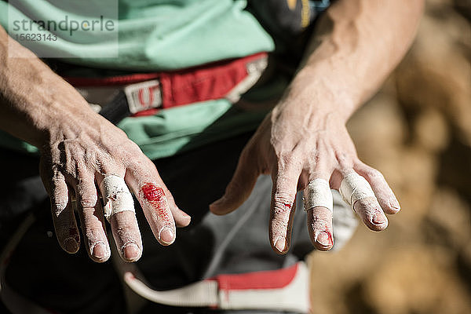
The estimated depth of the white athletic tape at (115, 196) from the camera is 627 mm.
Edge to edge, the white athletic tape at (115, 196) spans 30 mm.
